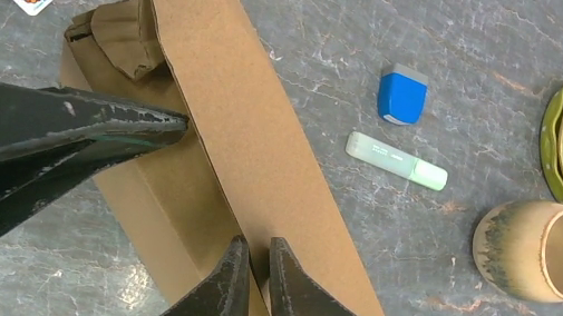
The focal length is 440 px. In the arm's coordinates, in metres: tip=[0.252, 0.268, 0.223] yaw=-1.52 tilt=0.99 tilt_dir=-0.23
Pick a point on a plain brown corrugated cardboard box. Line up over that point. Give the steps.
Plain brown corrugated cardboard box: pixel (180, 48)
Spot straight below the gripper: (160, 228)
Error right in the picture ~ -0.030 m, ignoring height (the point only appears right of the landing spot because of the viewpoint)
Error up in the picture ~ 0.061 m
Picture right, in the arm's axes = (cos(yaw), sin(yaw)) = (cos(-1.52), sin(-1.52)) = (0.051, -0.999)
Picture up, in the arm's axes = (-sin(yaw), cos(yaw)) = (0.999, 0.051)
Move = error right * picture right + error up * picture up = -0.030 * (0.051, -0.999) + 0.061 * (0.999, 0.051) = (0.059, 0.033) m
Goal = tip + move = (0.252, 0.268) + (0.059, 0.033) = (0.311, 0.301) m
Length of the move = sqrt(0.059**2 + 0.033**2) = 0.068 m
Lined up before the move (within 0.02 m)? 0.068 >= 0.02, so no
